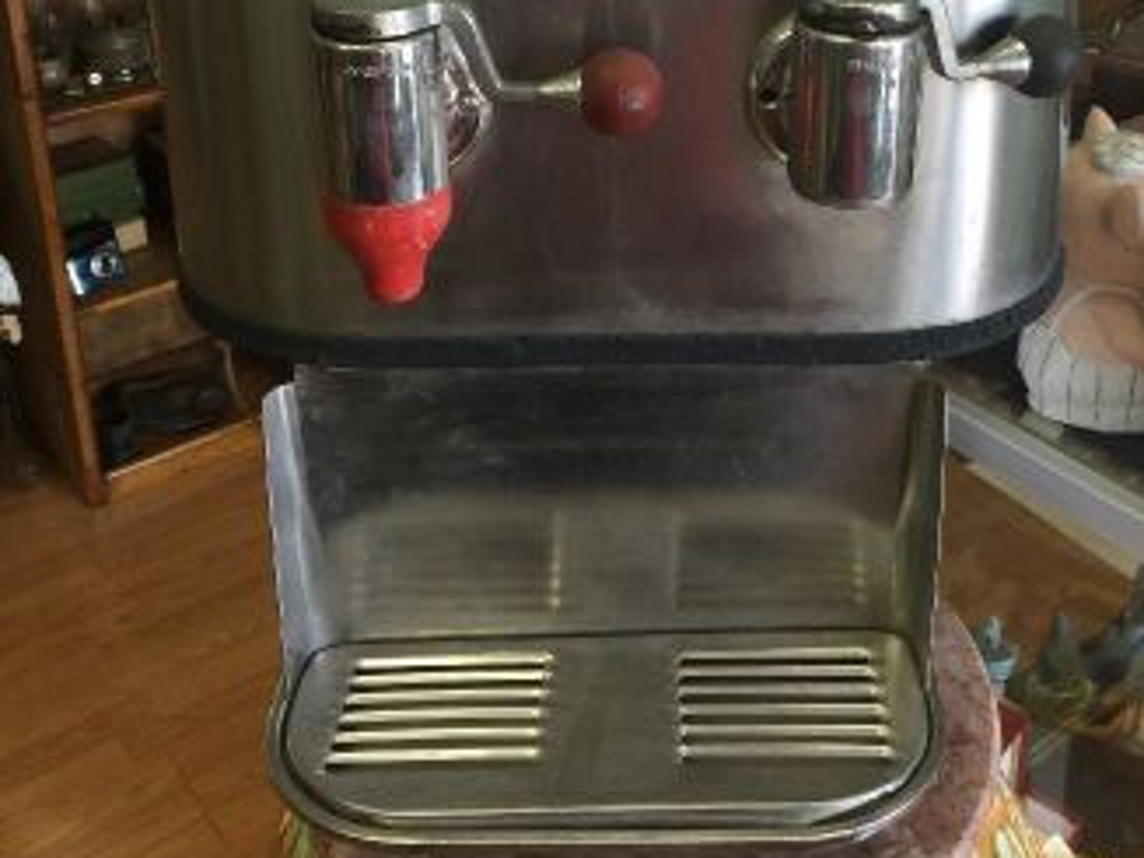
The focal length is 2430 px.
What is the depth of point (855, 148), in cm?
100.4
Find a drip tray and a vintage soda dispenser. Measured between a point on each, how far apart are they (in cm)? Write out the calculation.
Drip tray: at (606, 737), depth ≈ 115.5 cm
Vintage soda dispenser: at (606, 15), depth ≈ 103.7 cm
Gap across the image ≈ 34.0 cm
Depth gap = 115.5 - 103.7 = 11.8 cm
Total distance = sqrt(gap across the image^2 + depth gap^2) = sqrt(34.0^2 + 11.8^2) = 36.0 cm
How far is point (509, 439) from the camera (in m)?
1.237
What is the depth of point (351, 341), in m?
1.099
